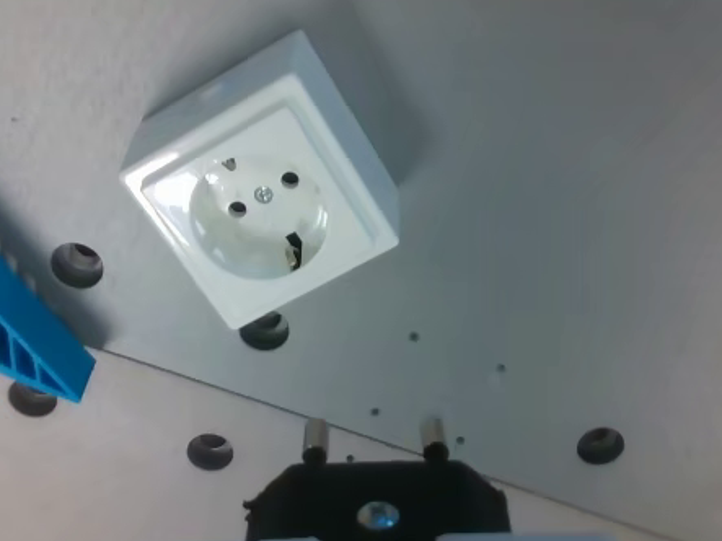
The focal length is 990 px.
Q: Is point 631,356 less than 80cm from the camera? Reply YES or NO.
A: YES
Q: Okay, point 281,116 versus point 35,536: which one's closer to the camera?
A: point 281,116
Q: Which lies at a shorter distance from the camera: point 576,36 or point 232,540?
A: point 576,36
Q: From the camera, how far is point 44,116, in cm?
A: 32.5cm
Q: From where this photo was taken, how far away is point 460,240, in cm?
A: 34.6cm
